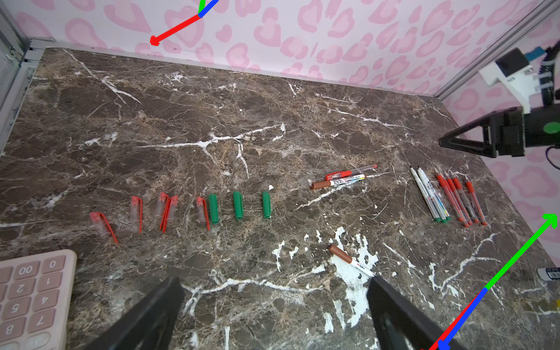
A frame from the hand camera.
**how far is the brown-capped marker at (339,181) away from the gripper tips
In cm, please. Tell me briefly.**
Close to 34.1 cm.

